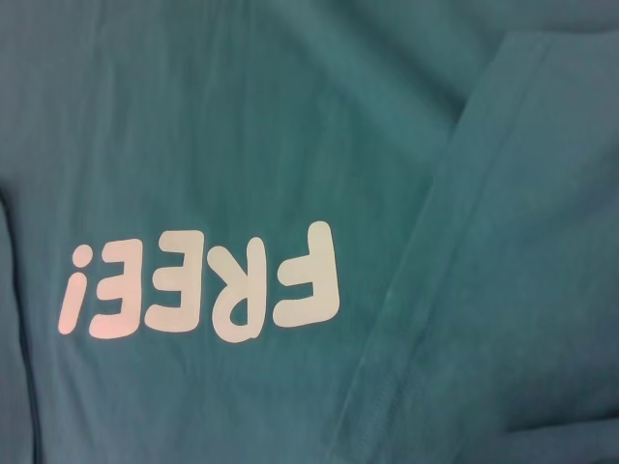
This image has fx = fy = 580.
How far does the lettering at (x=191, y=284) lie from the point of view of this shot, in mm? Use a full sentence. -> Measured from the camera, the lettering at (x=191, y=284) is 307 millimetres away.
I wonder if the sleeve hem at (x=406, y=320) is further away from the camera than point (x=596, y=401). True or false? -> true
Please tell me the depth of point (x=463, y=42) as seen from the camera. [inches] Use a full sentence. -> In this image, the depth of point (x=463, y=42) is roughly 10.4 inches.
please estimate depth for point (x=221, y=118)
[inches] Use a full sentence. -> The camera is separated from point (x=221, y=118) by 12.7 inches.
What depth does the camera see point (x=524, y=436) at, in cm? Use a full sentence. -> Seen from the camera, point (x=524, y=436) lies at a depth of 21.8 centimetres.
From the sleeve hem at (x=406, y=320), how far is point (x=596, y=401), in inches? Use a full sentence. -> The distance from the sleeve hem at (x=406, y=320) to point (x=596, y=401) is 3.0 inches.
